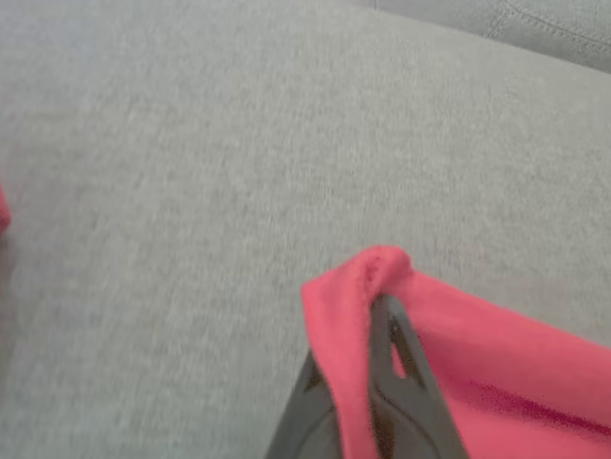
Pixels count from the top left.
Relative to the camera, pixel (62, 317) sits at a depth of 15.0 cm.
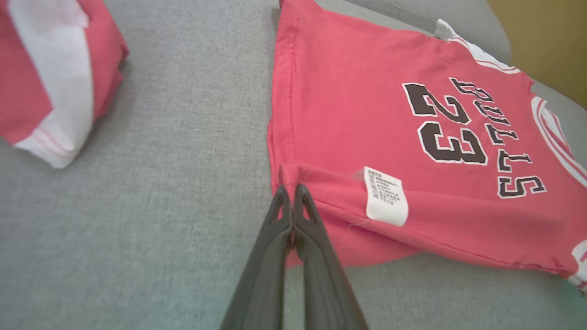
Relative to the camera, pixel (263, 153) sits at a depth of 16.4 cm.
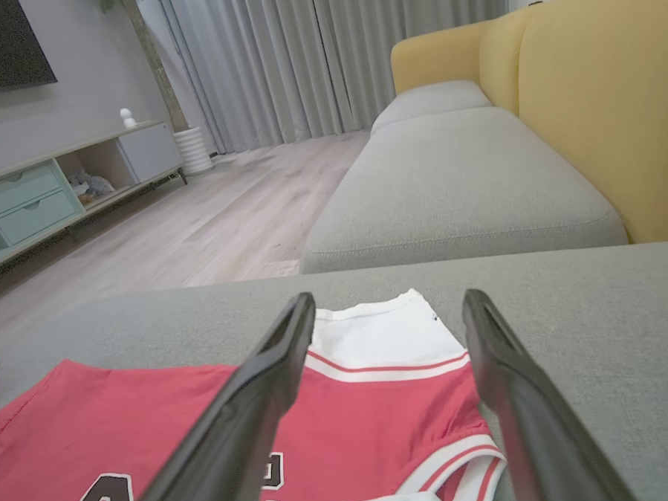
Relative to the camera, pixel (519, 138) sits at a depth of 92.0 cm.
